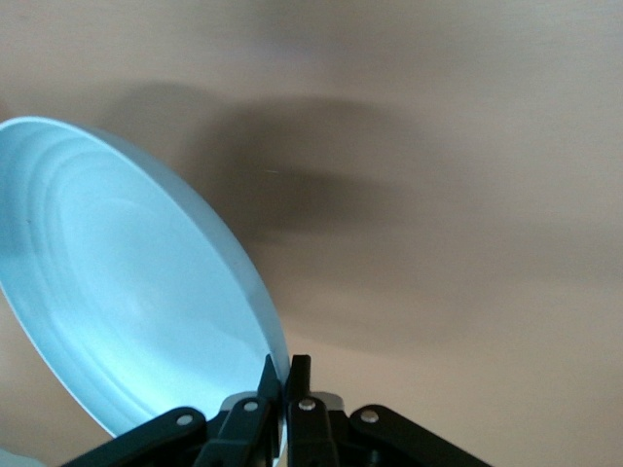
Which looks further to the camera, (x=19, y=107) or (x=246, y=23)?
(x=19, y=107)

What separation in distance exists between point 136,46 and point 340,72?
12.3 centimetres

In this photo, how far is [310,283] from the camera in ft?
0.94

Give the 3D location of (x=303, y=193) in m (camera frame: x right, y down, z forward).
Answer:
(-0.007, -0.027, 0.246)

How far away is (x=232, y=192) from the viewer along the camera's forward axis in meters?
0.26

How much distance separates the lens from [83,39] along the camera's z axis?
0.23 meters

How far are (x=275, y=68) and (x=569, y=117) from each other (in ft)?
0.50

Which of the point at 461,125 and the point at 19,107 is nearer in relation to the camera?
the point at 461,125

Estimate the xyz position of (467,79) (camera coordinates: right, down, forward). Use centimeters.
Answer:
(7.6, -7.7, 18.5)

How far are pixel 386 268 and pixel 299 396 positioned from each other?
5.97 inches

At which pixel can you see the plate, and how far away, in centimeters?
[128,292], 17.9 centimeters

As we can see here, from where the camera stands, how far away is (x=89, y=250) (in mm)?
175

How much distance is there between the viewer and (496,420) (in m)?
0.32

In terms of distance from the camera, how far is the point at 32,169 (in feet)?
0.51

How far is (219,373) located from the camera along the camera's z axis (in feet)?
0.58

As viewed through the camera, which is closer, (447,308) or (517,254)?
(517,254)

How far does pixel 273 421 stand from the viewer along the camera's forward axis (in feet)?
0.40

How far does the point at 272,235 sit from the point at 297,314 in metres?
0.08
